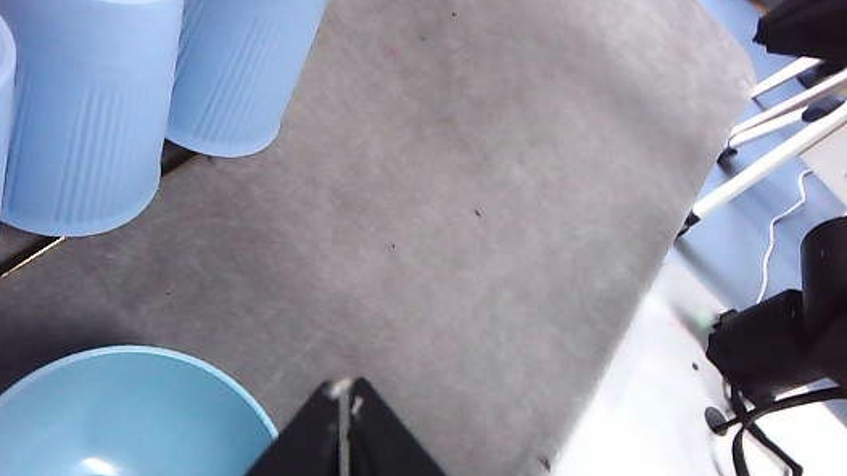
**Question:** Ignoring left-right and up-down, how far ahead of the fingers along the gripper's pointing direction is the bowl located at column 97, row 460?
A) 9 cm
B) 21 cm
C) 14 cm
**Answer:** C

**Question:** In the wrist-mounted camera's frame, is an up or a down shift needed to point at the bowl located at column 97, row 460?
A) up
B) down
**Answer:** B

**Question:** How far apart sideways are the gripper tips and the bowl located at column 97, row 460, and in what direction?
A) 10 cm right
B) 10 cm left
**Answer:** B

